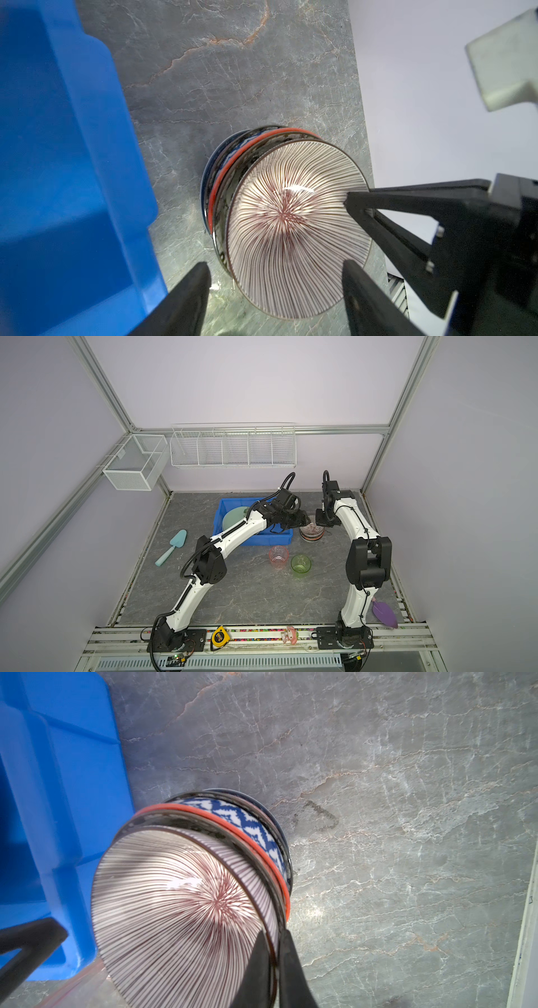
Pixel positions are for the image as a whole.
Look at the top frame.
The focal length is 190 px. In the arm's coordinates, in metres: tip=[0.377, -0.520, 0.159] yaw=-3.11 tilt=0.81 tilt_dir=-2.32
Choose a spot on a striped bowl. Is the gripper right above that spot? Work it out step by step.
Striped bowl: pixel (290, 221)
Where the gripper would land: (195, 224)
Gap right in the image ≈ 0.062 m
Gap up in the image ≈ 0.008 m
Image right, in the arm's axes = (cos(yaw), sin(yaw)) = (cos(-3.11), sin(-3.11)) = (-1.000, -0.032)
Image up, in the arm's axes = (-sin(yaw), cos(yaw)) = (0.032, -1.000)
Move = gap right × image right + gap up × image up = 0.062 × (-1.000, -0.032) + 0.008 × (0.032, -1.000) = (-0.062, -0.010) m
Goal = tip + move = (0.377, -0.520) + (-0.062, -0.010) = (0.315, -0.530) m
Distance to move = √((-0.062)² + (-0.010)²) = 0.063 m
Lined up (within 0.02 m)? 0.063 ≥ 0.02, so no
